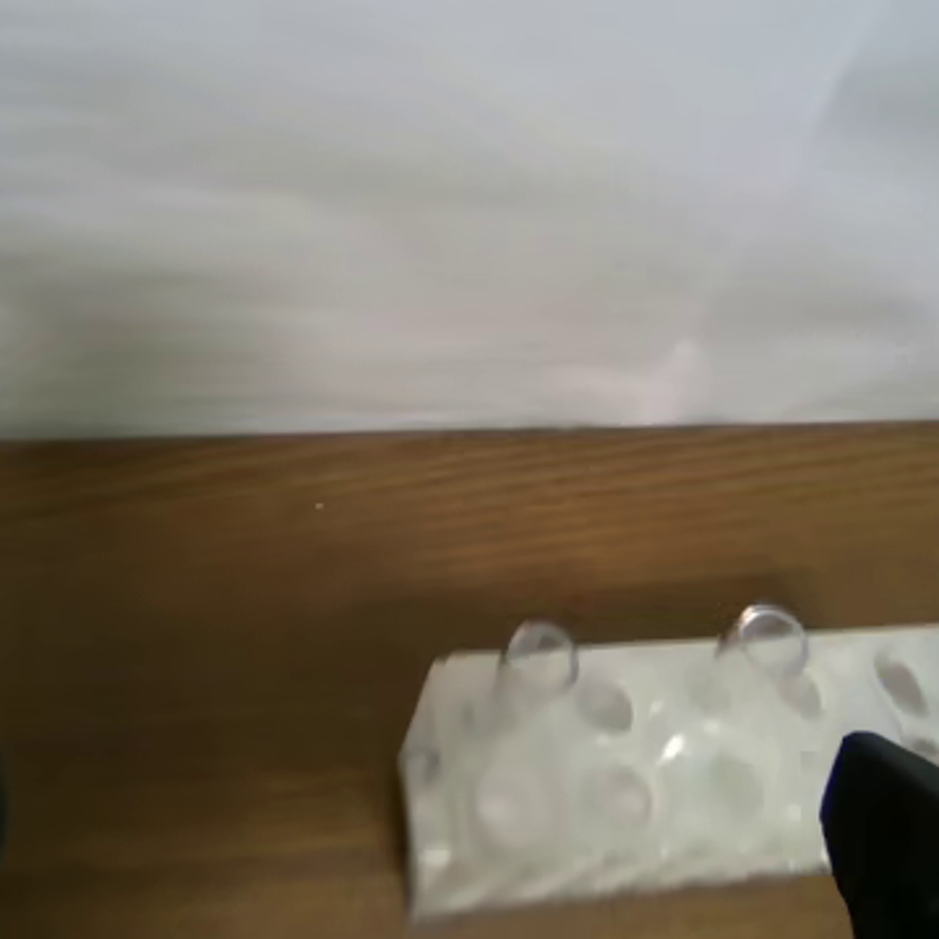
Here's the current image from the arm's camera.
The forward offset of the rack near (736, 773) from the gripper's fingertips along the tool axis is 3.7 inches.
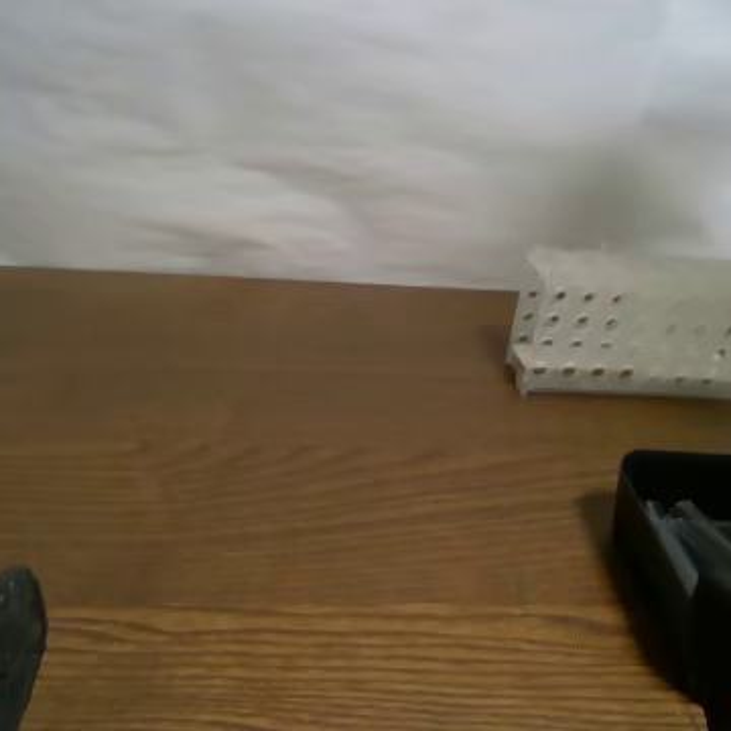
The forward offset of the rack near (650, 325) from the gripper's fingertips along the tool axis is 14.7 inches.
